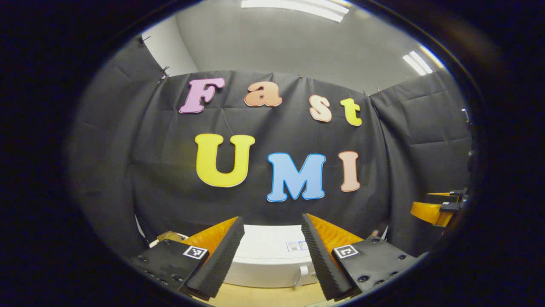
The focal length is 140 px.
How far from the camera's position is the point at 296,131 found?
85.1 centimetres

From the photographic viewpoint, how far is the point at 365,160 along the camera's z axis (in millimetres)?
876

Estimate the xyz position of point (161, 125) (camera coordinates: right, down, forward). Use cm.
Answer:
(-73.7, -23.5, 65.8)

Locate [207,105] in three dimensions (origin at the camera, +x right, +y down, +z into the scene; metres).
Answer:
(-0.438, -0.389, 0.785)

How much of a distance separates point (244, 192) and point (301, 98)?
84.1 centimetres

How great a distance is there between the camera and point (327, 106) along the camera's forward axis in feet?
3.145

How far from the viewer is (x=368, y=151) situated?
0.898 metres

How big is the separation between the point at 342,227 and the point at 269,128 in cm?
91.6

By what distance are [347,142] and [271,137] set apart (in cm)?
57.8

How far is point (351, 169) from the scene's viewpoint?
0.842m

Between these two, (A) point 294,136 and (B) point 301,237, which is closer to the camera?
(B) point 301,237

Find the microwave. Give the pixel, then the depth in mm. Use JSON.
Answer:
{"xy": [272, 251], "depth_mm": 351}

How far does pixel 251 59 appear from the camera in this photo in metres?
1.765

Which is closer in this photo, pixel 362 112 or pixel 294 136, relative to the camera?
pixel 294 136

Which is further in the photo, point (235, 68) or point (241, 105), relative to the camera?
point (235, 68)

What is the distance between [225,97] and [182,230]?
1.015 metres

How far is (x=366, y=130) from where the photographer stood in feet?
3.145

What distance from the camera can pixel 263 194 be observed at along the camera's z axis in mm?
732
